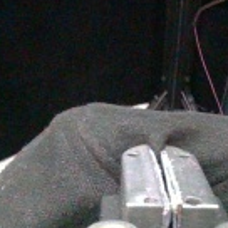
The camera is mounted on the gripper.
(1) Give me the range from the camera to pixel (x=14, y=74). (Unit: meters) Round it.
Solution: 1.20 meters, roughly.
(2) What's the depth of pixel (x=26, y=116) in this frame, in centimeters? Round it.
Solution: Estimated at 131 centimeters.
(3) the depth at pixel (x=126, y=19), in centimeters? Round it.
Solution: Maybe 135 centimeters.
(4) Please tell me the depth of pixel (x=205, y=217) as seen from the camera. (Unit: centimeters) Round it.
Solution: Depth: 8 centimeters.
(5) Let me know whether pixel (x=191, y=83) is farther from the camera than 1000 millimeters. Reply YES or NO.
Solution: YES
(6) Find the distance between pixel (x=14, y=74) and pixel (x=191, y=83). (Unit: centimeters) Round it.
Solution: Around 73 centimeters.
